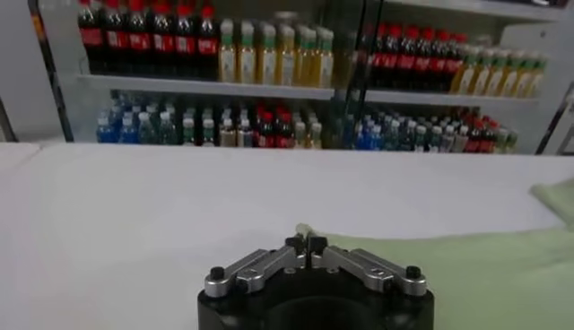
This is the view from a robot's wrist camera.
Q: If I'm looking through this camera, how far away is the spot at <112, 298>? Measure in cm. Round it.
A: 21
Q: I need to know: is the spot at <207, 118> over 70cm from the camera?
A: yes
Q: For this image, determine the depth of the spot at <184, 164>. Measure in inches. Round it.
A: 15
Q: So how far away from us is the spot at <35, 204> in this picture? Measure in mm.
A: 279
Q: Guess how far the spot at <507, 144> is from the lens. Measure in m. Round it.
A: 1.42
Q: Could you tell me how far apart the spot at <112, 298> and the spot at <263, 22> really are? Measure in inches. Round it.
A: 44
